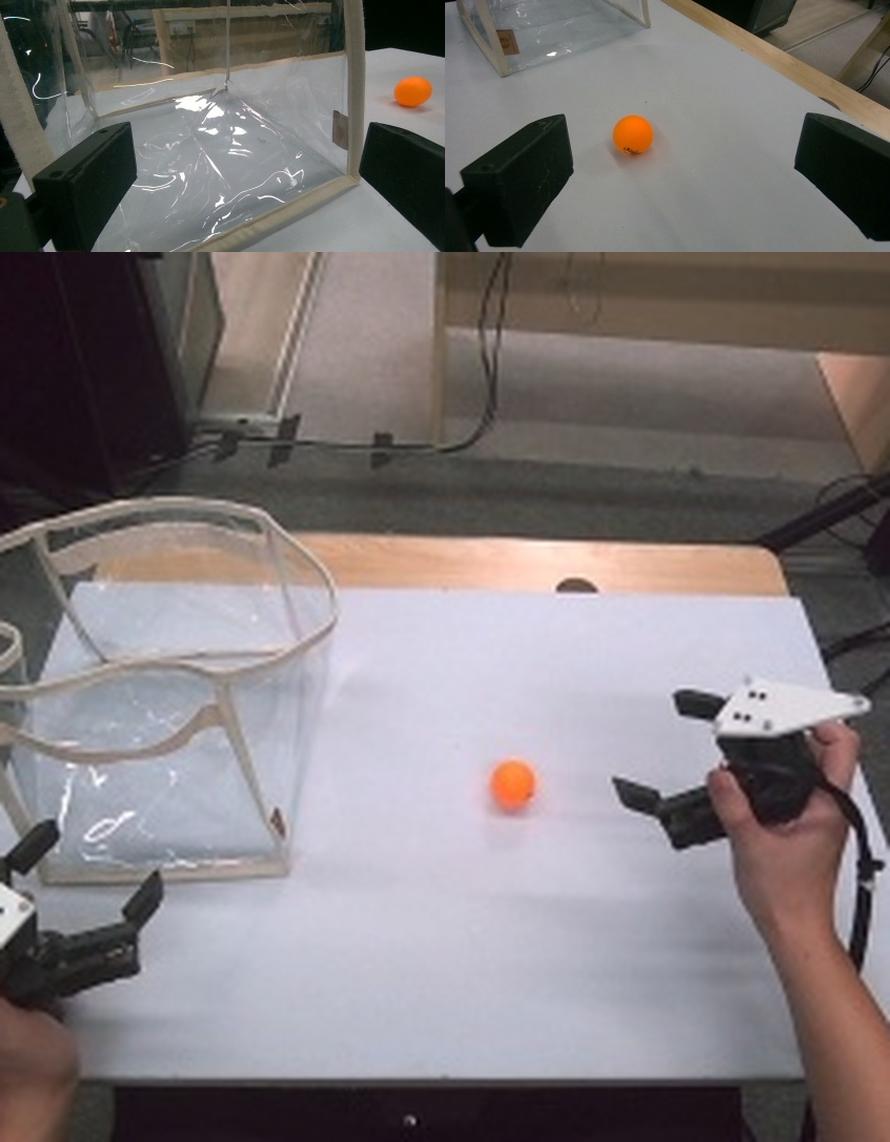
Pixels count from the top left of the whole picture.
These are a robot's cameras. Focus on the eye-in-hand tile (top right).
Query: Of the orange ball at (633, 135) and the surface at (556, 153), which has the smaller depth?
Result: In this photo, of the orange ball at (633, 135) and the surface at (556, 153), the one closer to the camera is the surface at (556, 153).
Query: depth check: the surface at (583, 66) vs the surface at (805, 14), which is farther
Result: Between the surface at (805, 14) and the surface at (583, 66), the one that lies farther from the camera is the surface at (805, 14).
Query: how far is it the orange ball at (633, 135) to the surface at (805, 14)
Result: The distance of the orange ball at (633, 135) from the surface at (805, 14) is about 258.3 centimetres.
Query: I'd like the distance from the camera to the surface at (748, 11).
Result: The surface at (748, 11) is at a depth of 155.7 centimetres.
Query: I want to know how far the surface at (870, 12) is from the camera.
Result: The estimated depth of the surface at (870, 12) from the camera is 225.2 centimetres.
